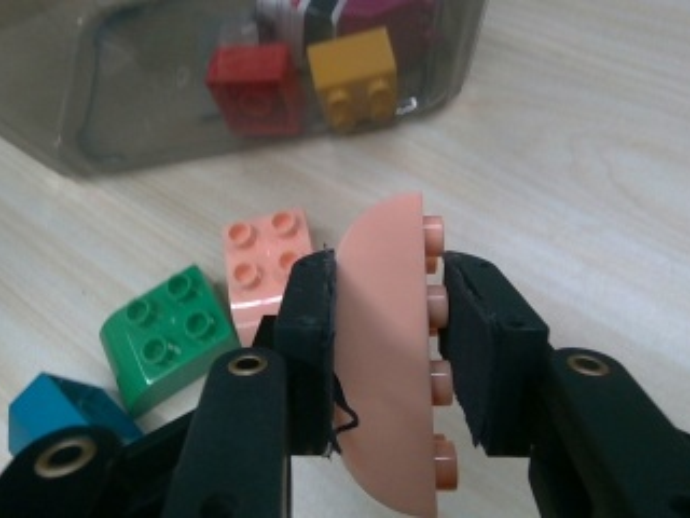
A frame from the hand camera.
- the point at x=359, y=411 observed depth (inches): 3.4
- estimated 3D distance, the point at x=186, y=361 to the point at x=591, y=33 (inches): 8.9
- the point at x=591, y=33 range from camera (inches): 8.5
- 3D dist the point at x=359, y=411 to the point at x=80, y=333 (inches): 5.7
- sensor-to-point at x=516, y=111 distance (inches): 8.0
- farther target (the point at x=16, y=372, the point at x=596, y=33): point at x=596, y=33
